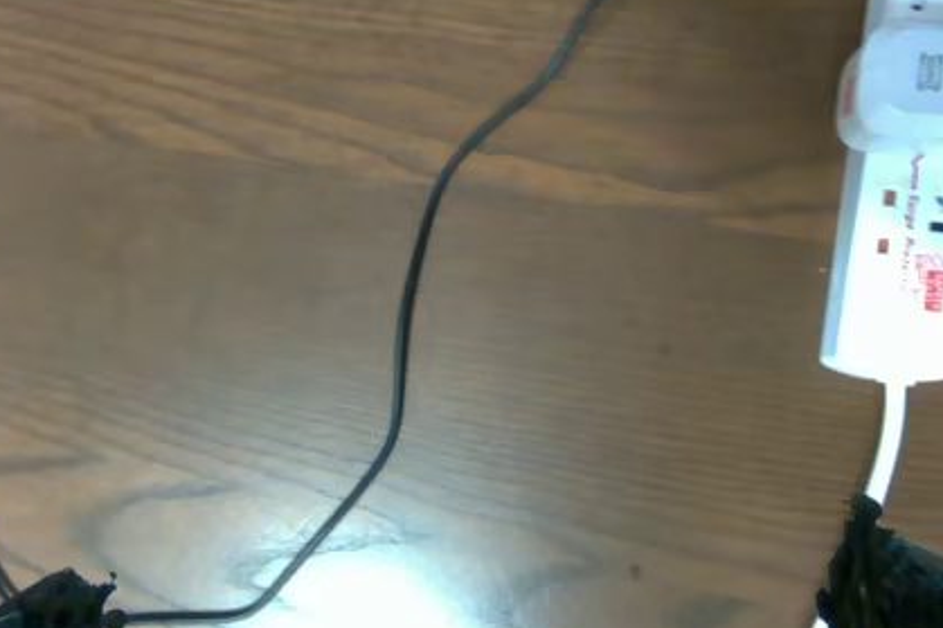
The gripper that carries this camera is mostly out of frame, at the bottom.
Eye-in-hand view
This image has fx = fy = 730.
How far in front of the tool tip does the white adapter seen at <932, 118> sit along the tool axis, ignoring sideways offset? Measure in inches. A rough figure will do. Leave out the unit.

9

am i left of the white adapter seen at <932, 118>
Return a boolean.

True

